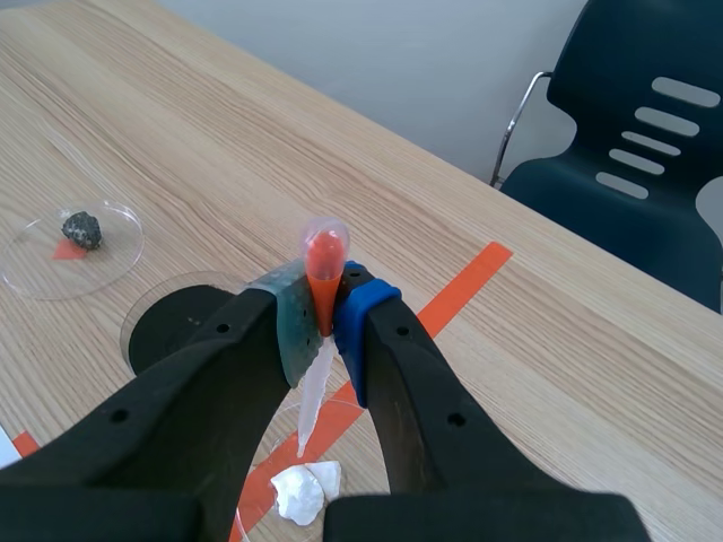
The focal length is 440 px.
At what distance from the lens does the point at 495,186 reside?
1002 mm

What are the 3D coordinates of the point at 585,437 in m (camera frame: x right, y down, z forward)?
(0.129, 0.100, 0.261)

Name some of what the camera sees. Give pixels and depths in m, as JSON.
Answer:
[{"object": "dropper", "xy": [323, 291], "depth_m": 0.106}, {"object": "white mineral", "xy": [303, 495], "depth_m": 0.214}]

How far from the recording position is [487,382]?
0.911 ft

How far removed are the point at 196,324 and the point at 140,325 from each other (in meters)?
0.034

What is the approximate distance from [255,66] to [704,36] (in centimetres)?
69.6

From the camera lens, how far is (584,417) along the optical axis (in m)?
0.269

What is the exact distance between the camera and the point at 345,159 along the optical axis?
41.1 cm

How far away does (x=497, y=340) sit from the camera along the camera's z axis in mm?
299

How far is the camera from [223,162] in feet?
1.292

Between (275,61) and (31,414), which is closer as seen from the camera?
(31,414)

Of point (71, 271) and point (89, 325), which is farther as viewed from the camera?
point (71, 271)

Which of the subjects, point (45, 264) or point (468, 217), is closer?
point (45, 264)

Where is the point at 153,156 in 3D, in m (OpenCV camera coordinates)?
(-0.192, -0.100, 0.390)

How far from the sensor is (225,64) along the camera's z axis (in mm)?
507

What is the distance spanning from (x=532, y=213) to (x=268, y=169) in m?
0.236

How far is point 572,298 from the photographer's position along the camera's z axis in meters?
0.328

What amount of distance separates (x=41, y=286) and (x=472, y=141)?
0.907 meters
